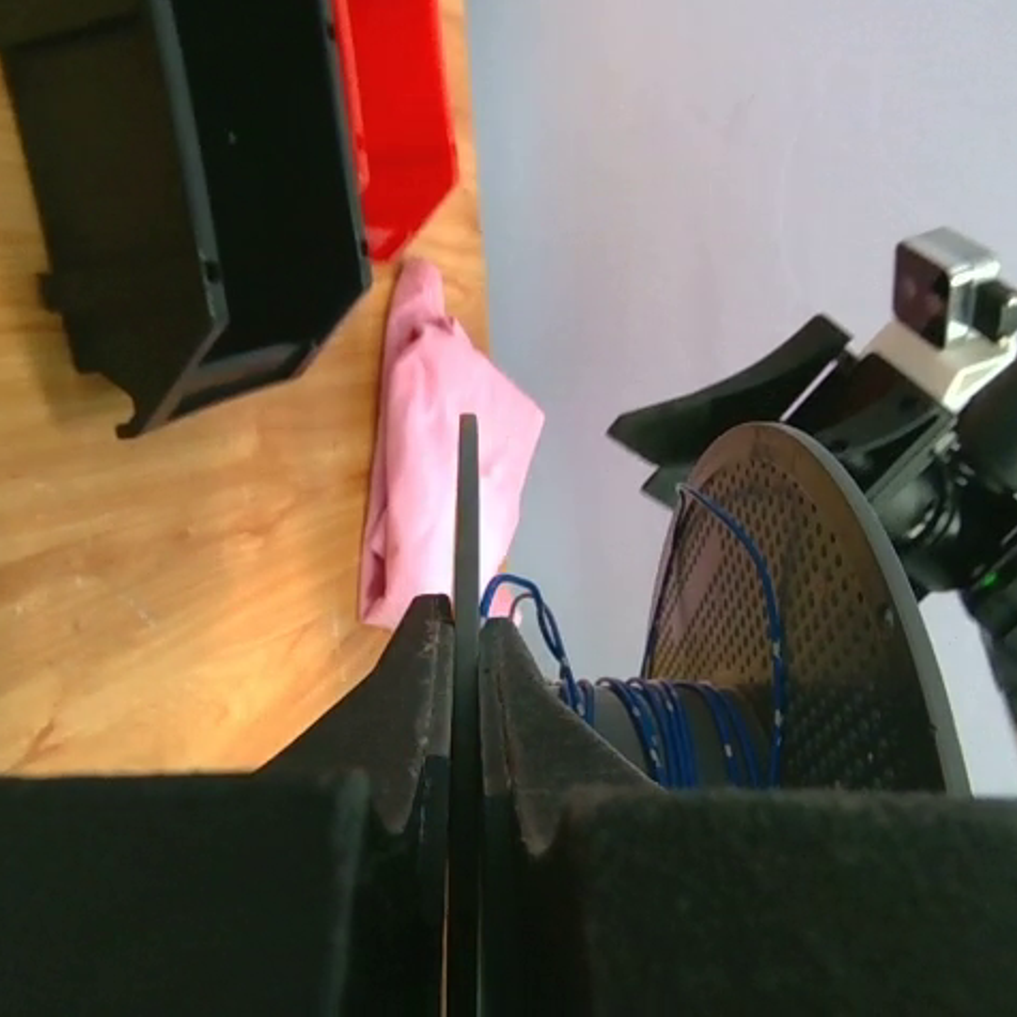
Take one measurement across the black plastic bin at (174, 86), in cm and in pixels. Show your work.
True size: about 13.0 cm
Edge pixels: (41, 219), (349, 143)
Size in pixels = sqrt((349 - 41)^2 + (219 - 143)^2) = 317 px
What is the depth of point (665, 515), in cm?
83.6
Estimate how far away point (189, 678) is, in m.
0.420
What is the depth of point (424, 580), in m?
0.585
